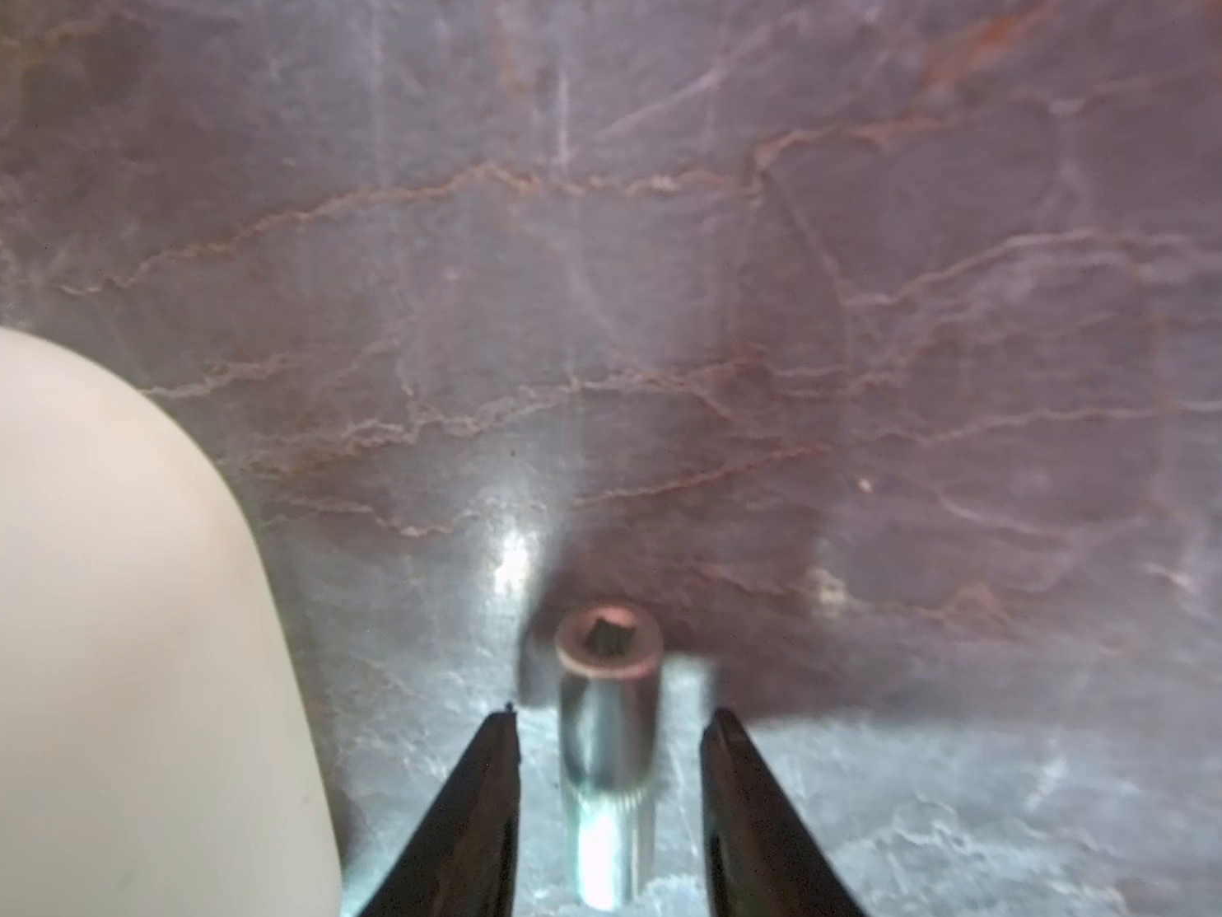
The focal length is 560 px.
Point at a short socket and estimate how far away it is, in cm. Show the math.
Location: (608, 634)
Edges: (561, 755), (655, 755)
Apparent size = 655 - 561 = 94 px
True size ≈ 1.5 cm
Distance = focal length * true size / apparent size = 560 * 1.5 / 94 = 8.9 cm
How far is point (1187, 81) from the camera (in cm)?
6.3
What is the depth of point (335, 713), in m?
0.111
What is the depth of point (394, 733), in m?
0.111
